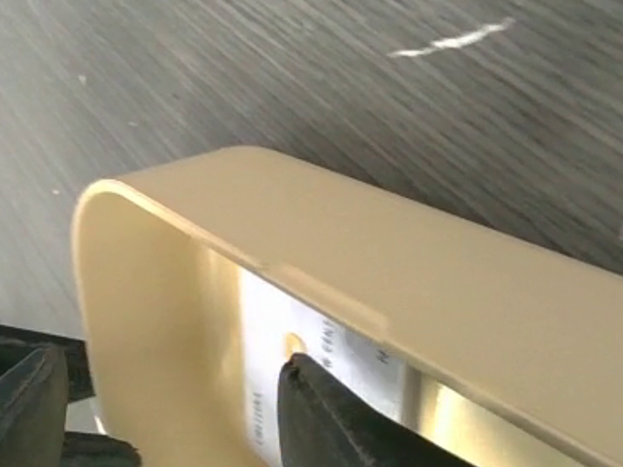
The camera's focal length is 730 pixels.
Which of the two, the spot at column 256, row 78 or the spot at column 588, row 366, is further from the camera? The spot at column 256, row 78 is farther.
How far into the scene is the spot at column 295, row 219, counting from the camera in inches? 5.1 inches from the camera.
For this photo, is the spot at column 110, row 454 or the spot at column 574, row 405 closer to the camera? Looks like the spot at column 574, row 405.
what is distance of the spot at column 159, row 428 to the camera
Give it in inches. Approximately 7.6 inches.
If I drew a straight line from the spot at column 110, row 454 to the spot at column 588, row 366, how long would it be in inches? That's roughly 5.0 inches.
